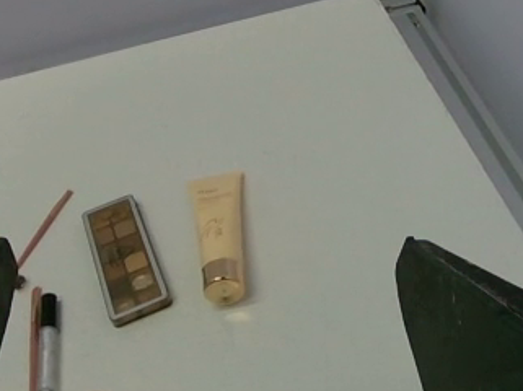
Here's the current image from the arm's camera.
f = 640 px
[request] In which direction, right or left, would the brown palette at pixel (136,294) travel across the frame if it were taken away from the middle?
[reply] Left
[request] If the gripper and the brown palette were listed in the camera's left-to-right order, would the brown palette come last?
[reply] No
